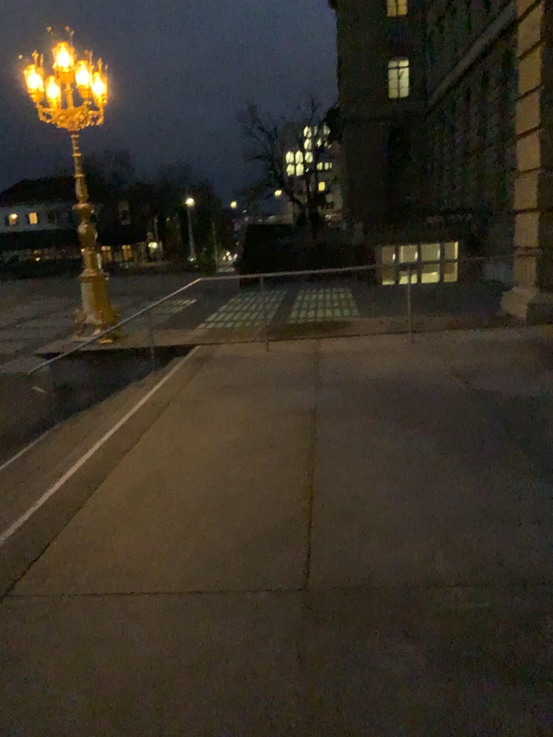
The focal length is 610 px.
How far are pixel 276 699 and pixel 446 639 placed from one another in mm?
681

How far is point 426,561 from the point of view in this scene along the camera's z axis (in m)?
2.83

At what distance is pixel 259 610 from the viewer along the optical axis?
2564 mm

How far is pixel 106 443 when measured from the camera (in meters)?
4.96

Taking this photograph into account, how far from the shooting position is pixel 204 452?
14.6 feet

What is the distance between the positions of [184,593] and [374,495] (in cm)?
131

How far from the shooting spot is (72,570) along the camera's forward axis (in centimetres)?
299

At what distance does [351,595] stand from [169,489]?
160 centimetres

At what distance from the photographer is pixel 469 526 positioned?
3.11m

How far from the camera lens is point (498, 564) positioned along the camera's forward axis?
2.76 meters

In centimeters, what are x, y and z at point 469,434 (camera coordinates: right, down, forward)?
(139, 53, 439)

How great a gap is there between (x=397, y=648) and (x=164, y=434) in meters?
2.99

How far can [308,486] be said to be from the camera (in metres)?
3.76

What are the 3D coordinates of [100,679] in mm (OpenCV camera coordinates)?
(-632, 1156, 2225)

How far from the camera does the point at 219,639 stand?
94.3 inches

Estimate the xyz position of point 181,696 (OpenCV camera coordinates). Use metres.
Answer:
(-0.32, 1.16, 2.11)

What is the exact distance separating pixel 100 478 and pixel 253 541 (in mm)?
1456

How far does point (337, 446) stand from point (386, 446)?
344 millimetres
